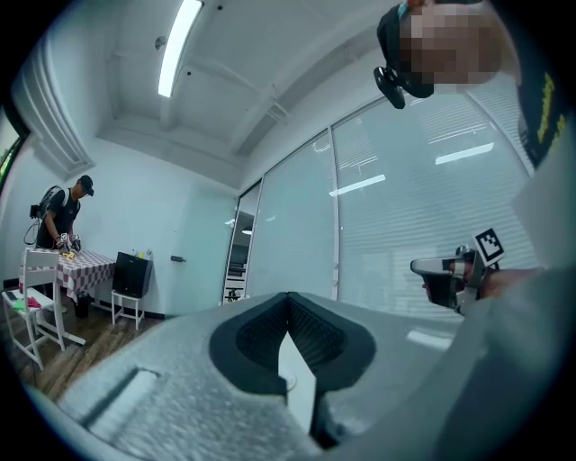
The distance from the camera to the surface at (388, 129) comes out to 67cm.
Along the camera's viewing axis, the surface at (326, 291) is 74cm out.
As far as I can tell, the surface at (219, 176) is 245cm from the camera.
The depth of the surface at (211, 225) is 218cm.
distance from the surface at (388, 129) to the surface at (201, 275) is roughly 284cm
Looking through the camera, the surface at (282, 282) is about 104cm away.
